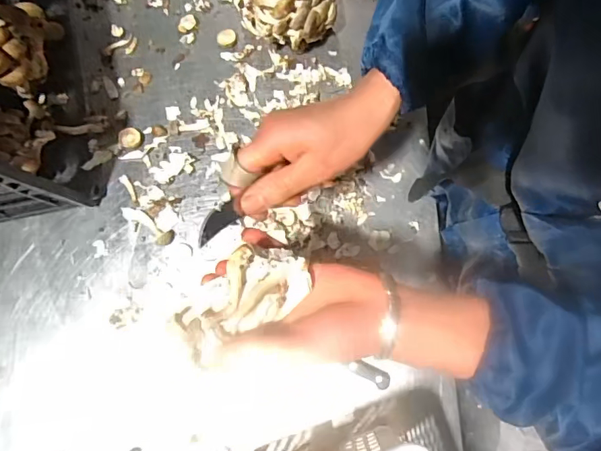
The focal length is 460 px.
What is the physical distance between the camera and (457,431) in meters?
0.61

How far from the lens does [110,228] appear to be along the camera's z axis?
2.161 feet

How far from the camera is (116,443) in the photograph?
2.038ft

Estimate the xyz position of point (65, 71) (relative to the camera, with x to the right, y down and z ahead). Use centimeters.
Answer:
(-31.5, -21.4, 68.1)

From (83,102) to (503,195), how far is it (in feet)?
1.90

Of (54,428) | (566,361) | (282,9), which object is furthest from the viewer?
(54,428)

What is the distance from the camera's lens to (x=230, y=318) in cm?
33.1

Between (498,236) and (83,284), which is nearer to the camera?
(498,236)

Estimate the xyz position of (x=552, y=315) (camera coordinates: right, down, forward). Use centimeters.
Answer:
(17.5, 6.3, 30.3)

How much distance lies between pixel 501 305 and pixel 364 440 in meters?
0.34

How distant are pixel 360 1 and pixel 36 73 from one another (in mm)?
447

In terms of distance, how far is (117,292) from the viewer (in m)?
0.65

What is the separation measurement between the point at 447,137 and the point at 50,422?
0.59m

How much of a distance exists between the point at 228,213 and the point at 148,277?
351 millimetres

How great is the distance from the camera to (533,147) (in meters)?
0.29

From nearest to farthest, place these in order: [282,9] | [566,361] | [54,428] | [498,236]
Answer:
[566,361] < [498,236] < [282,9] < [54,428]

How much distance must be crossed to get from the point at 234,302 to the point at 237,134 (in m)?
0.37

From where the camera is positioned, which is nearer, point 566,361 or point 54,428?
point 566,361

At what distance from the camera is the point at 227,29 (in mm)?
680

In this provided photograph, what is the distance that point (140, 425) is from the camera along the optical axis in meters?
0.63

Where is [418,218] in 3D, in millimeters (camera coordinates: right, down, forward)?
(168, -11, 637)

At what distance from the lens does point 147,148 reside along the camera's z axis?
66.8 centimetres

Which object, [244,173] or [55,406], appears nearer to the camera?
[244,173]
